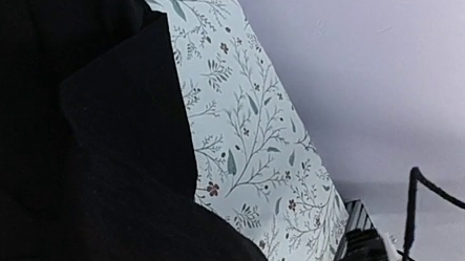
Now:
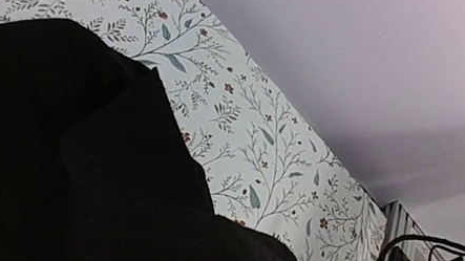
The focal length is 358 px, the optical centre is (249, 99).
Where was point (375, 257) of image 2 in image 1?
[333, 250]
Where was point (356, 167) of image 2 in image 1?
[328, 157]
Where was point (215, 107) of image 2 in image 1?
[208, 62]
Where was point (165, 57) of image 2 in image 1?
[168, 0]
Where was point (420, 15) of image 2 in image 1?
[426, 20]
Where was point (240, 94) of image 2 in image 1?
[234, 57]
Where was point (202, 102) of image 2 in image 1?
[196, 54]
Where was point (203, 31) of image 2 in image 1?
out of view
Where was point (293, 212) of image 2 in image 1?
[266, 186]
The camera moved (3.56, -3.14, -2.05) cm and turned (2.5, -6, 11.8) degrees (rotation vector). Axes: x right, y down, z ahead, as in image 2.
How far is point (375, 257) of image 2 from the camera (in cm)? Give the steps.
Match in image 1: (333, 250)
Lens distortion: too large to triangulate
Depth by eye ≈ 54.7 cm
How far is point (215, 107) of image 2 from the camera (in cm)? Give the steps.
Match in image 1: (208, 62)
Lens distortion: small
Corrected for the turn = (208, 62) rotated by (-2.5, 6, -11.8) degrees = (240, 83)
Shift in x = 240 − 215 = 25 px
Pixels from centre = 240 − 249 = -9 px
Depth = (focal length × move right − pixels from centre × move ahead) ÷ shift = (358 × 3.56 − (-9) × (-2.05)) ÷ 25 = (1274.48 − 18.45) ÷ 25 = 1256.03 ÷ 25 = 50.2 cm
